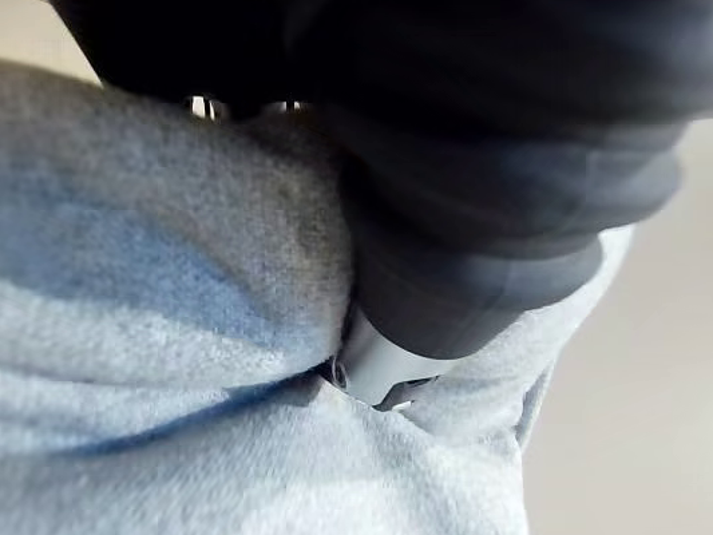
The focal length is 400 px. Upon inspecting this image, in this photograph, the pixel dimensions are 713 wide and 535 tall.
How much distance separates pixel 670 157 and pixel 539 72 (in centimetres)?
2.9

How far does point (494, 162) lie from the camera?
0.06 meters

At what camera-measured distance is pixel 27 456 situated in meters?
0.07

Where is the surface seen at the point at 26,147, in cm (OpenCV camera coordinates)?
(-6.2, -2.3, 7.5)

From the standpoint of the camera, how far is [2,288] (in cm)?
7.2

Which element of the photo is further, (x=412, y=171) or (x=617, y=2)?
(x=412, y=171)

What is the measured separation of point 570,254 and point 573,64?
0.121ft

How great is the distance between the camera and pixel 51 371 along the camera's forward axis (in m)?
0.07

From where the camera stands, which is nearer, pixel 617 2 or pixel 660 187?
pixel 617 2

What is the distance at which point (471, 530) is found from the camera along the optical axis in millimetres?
103

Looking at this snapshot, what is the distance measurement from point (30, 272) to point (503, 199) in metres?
0.09

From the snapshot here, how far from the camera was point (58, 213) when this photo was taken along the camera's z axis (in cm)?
7.7

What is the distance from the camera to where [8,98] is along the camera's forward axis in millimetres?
75

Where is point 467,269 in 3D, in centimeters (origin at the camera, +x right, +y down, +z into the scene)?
(2.0, 0.0, 7.5)

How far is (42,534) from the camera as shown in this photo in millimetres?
70

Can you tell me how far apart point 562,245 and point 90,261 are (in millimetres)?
88

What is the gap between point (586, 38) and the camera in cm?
4.7

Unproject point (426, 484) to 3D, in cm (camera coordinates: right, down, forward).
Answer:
(1.8, 5.7, 10.4)
